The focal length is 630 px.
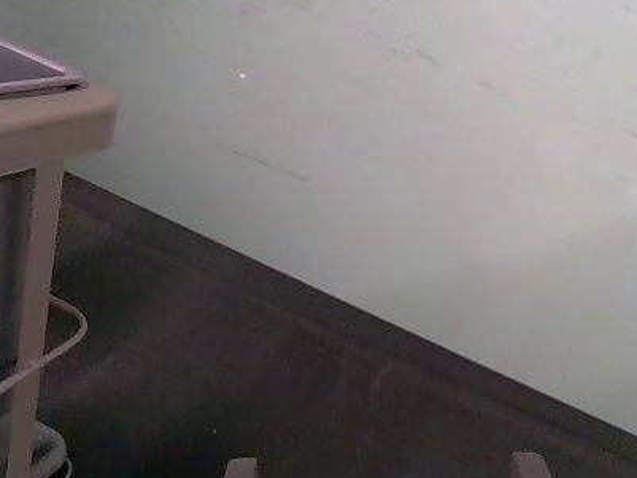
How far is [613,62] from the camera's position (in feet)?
1.95

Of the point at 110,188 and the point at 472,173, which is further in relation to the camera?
the point at 110,188

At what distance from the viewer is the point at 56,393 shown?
300mm

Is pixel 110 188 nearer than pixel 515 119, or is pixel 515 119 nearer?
pixel 515 119

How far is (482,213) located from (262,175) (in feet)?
0.87

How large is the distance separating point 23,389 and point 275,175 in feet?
1.90

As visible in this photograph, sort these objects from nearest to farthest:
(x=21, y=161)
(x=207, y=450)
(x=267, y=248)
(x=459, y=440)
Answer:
1. (x=21, y=161)
2. (x=207, y=450)
3. (x=459, y=440)
4. (x=267, y=248)

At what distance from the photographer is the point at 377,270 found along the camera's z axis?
2.494 ft

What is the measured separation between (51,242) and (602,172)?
586 mm

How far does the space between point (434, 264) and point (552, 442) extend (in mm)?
385

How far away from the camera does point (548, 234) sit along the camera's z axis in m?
0.67

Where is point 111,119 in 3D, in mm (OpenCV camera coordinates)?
(-58, -34, 178)

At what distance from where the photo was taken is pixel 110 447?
0.28 meters

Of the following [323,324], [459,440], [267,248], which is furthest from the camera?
[267,248]

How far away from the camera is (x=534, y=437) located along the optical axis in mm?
356

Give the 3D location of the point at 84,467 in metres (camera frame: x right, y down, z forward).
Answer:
(-0.099, 0.097, 0.267)

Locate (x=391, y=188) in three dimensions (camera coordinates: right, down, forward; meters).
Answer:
(0.084, -0.058, 0.718)

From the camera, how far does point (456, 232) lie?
27.90 inches

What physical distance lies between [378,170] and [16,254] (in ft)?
1.85

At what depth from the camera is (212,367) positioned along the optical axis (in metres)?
0.34

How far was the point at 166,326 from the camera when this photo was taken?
36.0 centimetres

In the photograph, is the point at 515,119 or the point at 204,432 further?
the point at 515,119

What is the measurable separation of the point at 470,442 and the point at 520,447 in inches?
1.21
